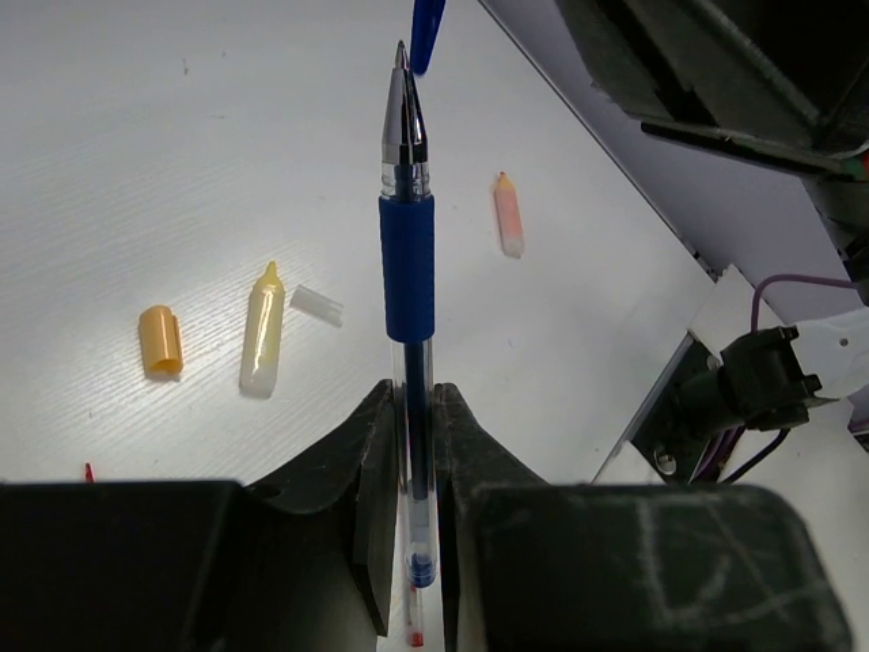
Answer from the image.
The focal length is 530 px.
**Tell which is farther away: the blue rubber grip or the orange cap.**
orange cap

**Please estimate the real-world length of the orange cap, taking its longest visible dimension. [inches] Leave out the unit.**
1.7

